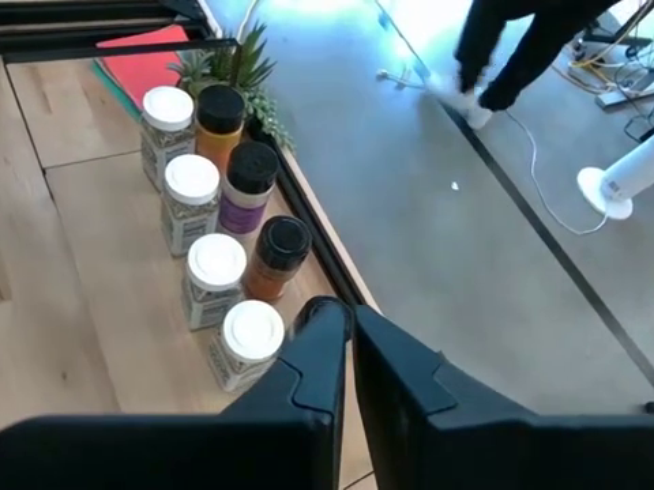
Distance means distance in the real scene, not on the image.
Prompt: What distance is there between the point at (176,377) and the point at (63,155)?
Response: about 1.0 ft

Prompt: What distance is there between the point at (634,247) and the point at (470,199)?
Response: about 2.7 ft

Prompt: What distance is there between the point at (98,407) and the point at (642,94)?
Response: about 10.5 ft

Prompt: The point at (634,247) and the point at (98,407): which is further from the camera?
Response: the point at (634,247)

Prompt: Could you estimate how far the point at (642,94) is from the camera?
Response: about 8.7 ft

